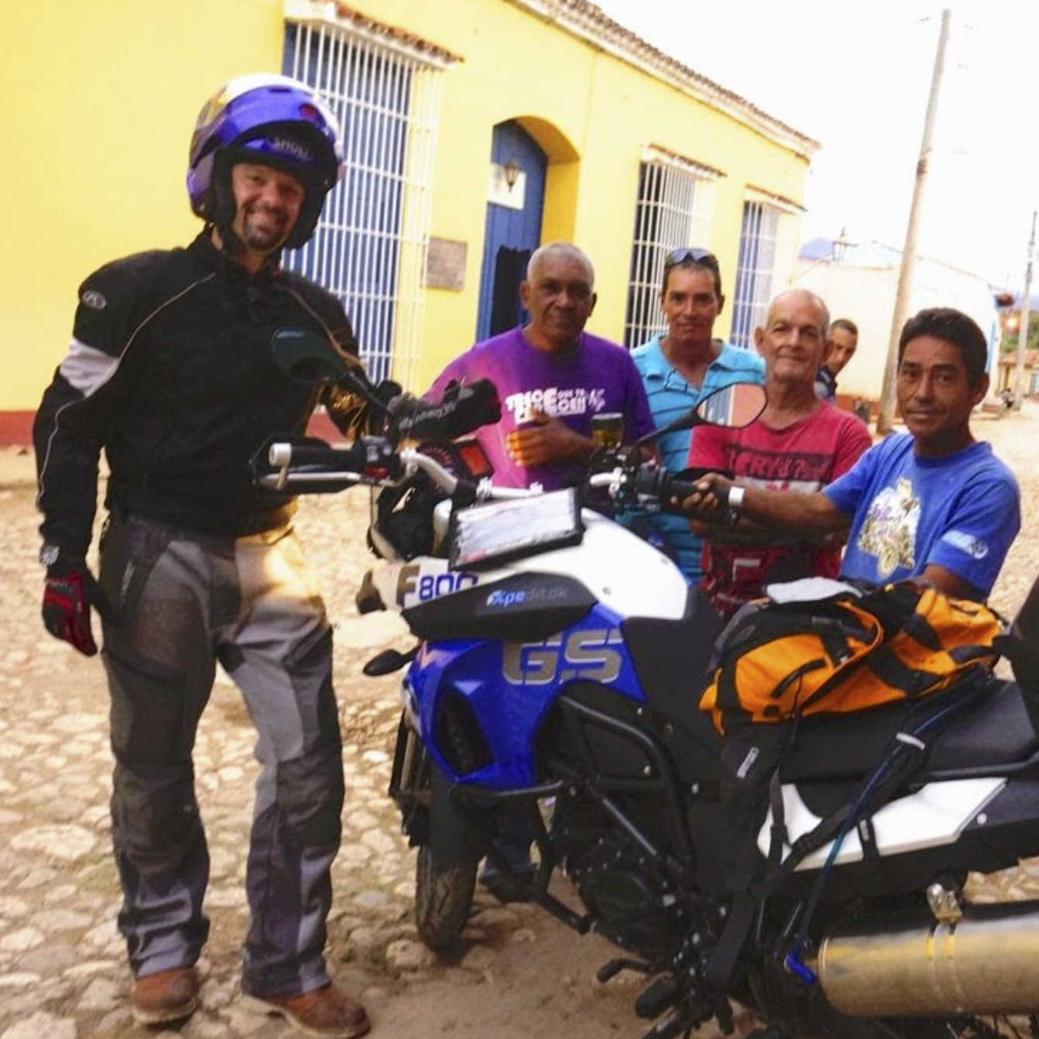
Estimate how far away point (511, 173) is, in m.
13.430
